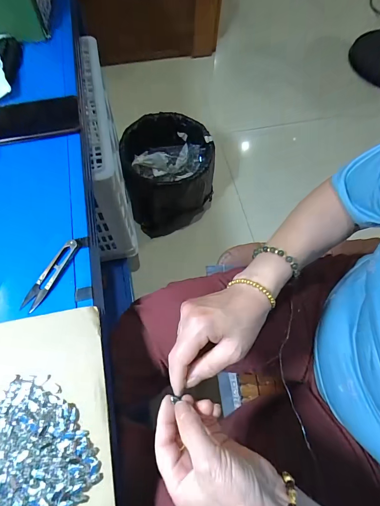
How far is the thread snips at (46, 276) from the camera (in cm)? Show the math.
Edge pixels: (80, 239), (28, 313)
Actual size ~ 11.2 cm
Size in pixels = sqrt((80 - 28)**2 + (313 - 239)**2) = 90 px
Focal length ~ 290 px
Depth = focal length * actual size / size in pixels = 290 * 11.2 / 90 = 36.1 cm
